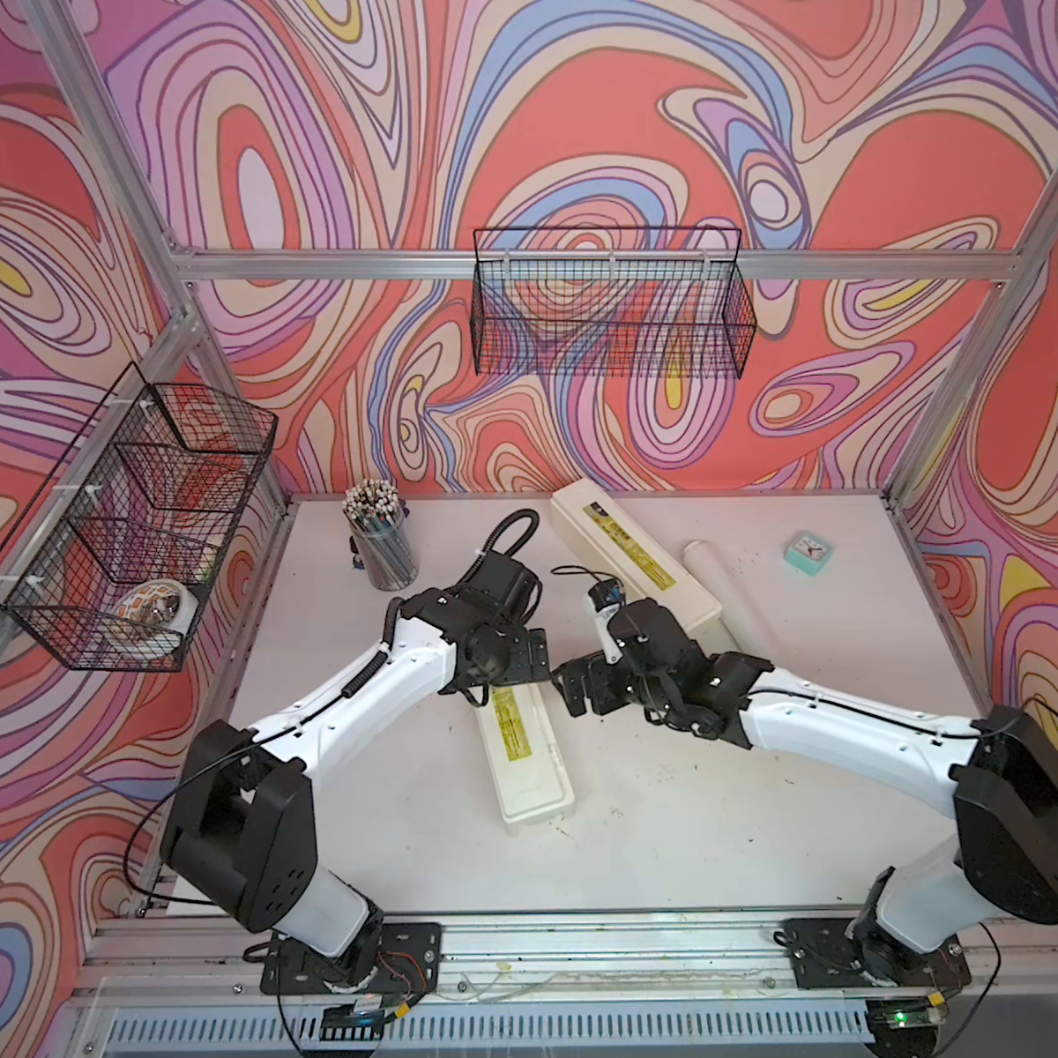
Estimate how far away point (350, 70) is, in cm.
76.3
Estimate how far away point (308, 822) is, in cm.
44.1
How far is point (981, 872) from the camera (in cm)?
46.0
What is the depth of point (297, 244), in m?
0.91
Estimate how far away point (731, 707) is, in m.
0.58
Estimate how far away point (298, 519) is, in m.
1.21
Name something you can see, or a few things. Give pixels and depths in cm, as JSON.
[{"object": "small teal box", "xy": [808, 553], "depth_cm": 111.2}, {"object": "cup of pencils", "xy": [378, 512], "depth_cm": 95.6}, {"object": "aluminium rail at front", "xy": [132, 965], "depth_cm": 76.2}, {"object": "patterned bowl in basket", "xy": [168, 603], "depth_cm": 74.0}]
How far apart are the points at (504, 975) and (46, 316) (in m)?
0.90
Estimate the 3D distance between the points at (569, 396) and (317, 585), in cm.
54.9
